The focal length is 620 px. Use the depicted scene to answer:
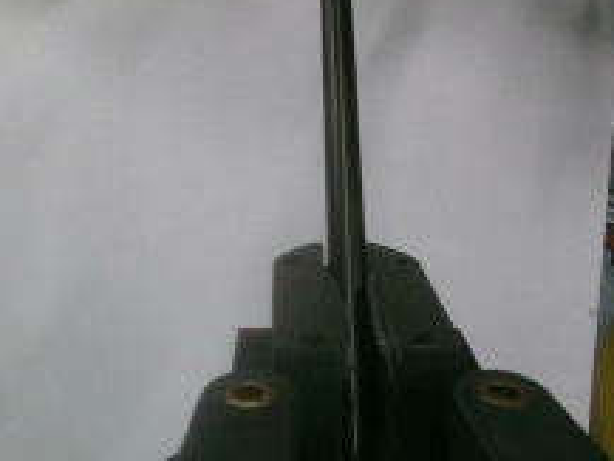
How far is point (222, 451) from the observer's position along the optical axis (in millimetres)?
61

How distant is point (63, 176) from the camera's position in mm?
212

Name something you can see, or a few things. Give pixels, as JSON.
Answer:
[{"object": "thin shaft", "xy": [340, 131]}]

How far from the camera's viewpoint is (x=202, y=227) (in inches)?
8.39

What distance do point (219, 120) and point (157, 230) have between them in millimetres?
64

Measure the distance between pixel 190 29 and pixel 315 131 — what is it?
3.17 inches

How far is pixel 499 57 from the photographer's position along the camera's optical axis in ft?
1.107

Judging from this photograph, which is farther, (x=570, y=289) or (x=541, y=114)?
(x=541, y=114)

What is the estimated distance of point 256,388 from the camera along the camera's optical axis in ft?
0.238

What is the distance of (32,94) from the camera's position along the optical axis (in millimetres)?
234

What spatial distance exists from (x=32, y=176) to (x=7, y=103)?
0.039 m

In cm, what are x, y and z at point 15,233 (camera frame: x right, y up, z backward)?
(-9.3, -0.1, -19.2)

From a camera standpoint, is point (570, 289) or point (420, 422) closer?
point (420, 422)

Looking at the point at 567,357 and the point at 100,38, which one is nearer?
the point at 567,357

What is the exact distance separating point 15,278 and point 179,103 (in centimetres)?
10.3

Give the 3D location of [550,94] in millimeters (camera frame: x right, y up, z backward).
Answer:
(126, 70, -326)

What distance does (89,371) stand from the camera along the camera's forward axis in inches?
6.68

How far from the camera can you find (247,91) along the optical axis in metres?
0.267
